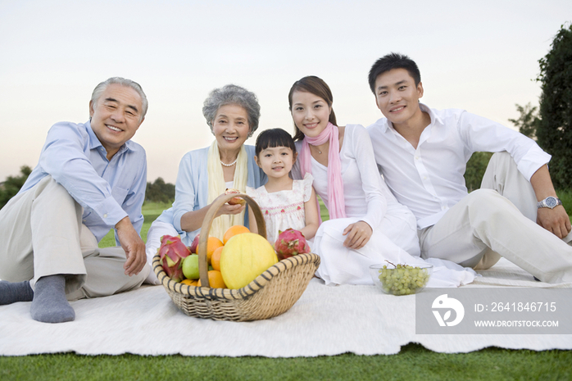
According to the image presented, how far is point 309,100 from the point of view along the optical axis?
3.49m

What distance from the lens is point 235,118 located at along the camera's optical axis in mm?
3614

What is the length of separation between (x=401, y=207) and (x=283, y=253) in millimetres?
1701

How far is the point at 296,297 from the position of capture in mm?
2206

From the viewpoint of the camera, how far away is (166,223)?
12.3 ft

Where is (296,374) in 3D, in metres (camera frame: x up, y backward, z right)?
(-0.68, -1.52, 0.04)

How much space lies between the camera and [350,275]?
10.3ft

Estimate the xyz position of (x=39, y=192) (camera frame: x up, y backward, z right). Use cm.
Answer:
(-1, -240, -144)

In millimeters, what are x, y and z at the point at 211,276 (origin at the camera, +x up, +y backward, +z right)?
(-449, -2146, -387)

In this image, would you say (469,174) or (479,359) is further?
(469,174)

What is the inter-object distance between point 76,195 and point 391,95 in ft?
8.45

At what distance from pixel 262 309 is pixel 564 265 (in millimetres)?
1984

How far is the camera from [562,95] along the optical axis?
405 inches

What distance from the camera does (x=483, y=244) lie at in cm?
302

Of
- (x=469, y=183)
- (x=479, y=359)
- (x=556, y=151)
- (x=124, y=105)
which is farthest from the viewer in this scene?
(x=469, y=183)

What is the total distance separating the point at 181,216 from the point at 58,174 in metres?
1.32

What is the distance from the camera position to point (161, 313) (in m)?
2.16

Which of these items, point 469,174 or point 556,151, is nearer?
point 556,151

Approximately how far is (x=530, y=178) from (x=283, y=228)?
1.97 m

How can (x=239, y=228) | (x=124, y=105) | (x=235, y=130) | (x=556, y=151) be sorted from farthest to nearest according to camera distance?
(x=556, y=151)
(x=235, y=130)
(x=124, y=105)
(x=239, y=228)

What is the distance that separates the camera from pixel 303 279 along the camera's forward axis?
7.07 feet

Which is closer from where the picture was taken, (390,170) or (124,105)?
(124,105)

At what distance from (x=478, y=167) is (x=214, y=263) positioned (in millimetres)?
24722
